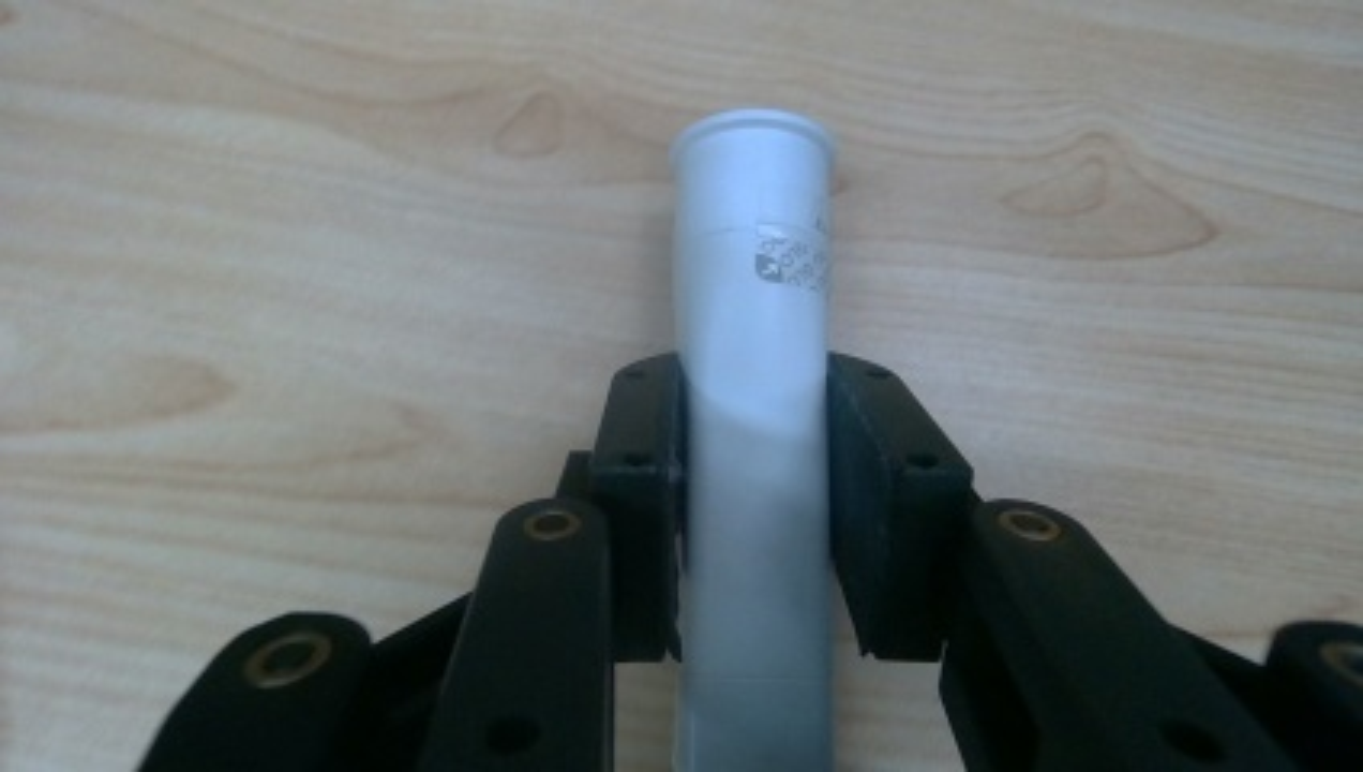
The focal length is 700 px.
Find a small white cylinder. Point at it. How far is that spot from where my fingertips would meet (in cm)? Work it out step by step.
Where the fingertips would meet: at (735, 439), depth: about 11.2 cm
Small white cylinder: at (753, 152), depth: about 8.5 cm
Ahead = object depth - fingertip depth = 8.5 - 11.2 = -2.7 cm
Right of the fingertips: about 0.0 cm
Down from the fingertips: about -3.7 cm
Total distance = sqrt(ahead^2 + right^2 + down^2) = sqrt((-2.7)^2 + 0.0^2 + (-3.7)^2) = 4.6 cm
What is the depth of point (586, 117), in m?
0.130
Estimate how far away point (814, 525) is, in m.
0.084
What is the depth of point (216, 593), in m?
0.106
